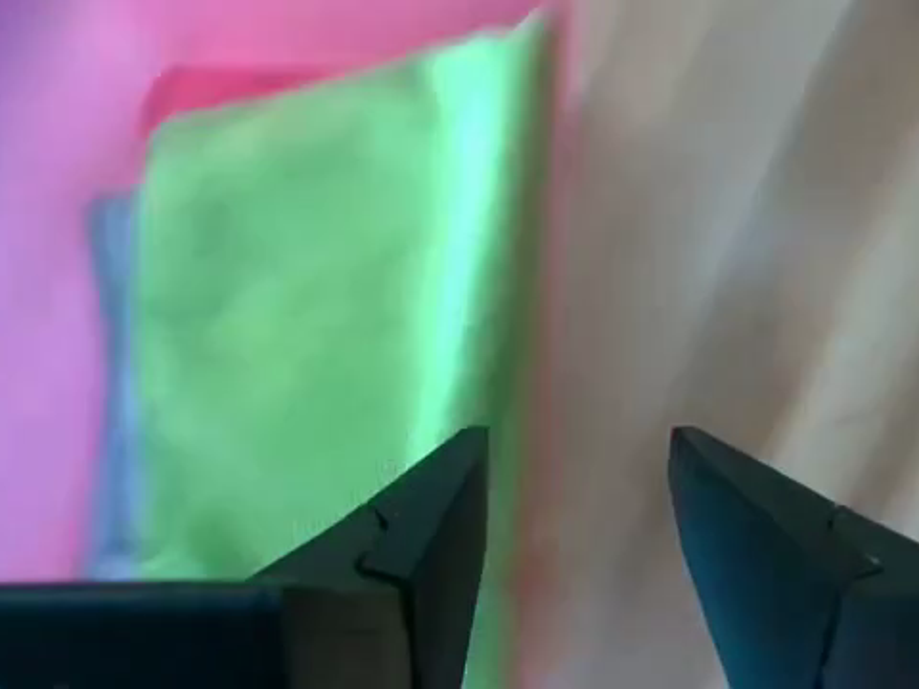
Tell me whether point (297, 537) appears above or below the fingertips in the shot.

below

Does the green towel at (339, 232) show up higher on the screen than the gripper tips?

yes

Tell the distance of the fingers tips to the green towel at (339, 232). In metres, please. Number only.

0.129

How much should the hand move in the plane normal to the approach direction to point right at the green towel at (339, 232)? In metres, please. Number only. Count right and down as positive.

(-0.073, -0.023)

